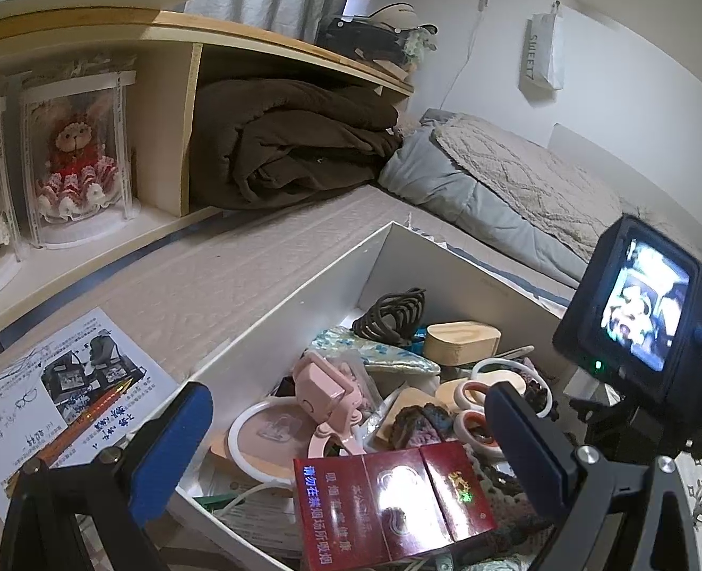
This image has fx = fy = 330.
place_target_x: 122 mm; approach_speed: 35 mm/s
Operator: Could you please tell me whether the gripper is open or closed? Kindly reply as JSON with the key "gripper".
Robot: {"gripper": "open"}
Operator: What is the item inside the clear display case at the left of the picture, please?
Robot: A doll in a red outfit
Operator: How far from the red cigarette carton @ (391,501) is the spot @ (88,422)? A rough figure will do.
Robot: 23 cm.
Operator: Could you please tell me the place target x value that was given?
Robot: The place target x value is 122 mm.
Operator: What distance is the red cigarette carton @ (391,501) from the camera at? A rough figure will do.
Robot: 12 cm.
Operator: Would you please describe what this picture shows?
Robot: An open gripper is positioned over a white box full of assorted items on a bed, with shelves, folded bedding and a small lit screen nearby.
